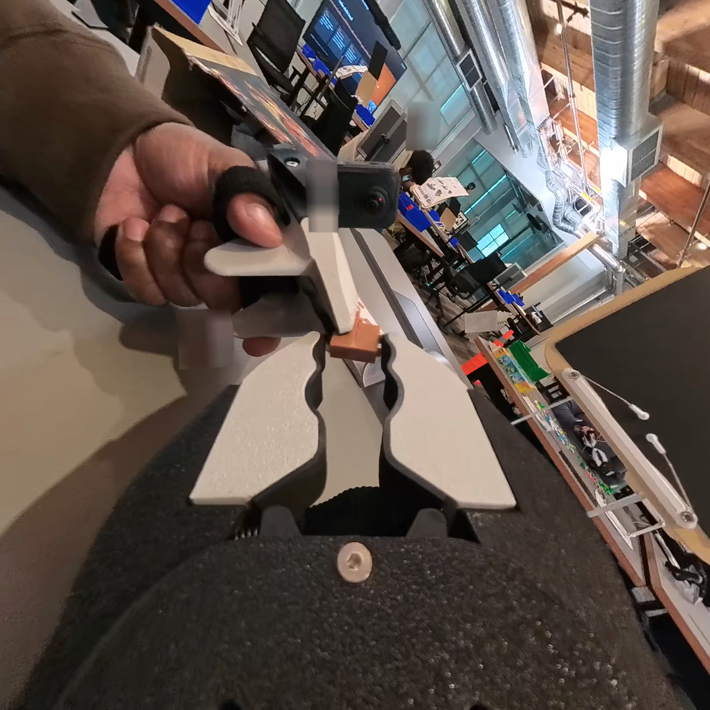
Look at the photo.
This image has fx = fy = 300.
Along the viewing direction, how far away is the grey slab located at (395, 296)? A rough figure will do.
606 mm
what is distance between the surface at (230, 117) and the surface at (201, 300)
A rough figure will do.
443 mm
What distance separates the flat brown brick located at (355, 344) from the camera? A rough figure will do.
125 mm
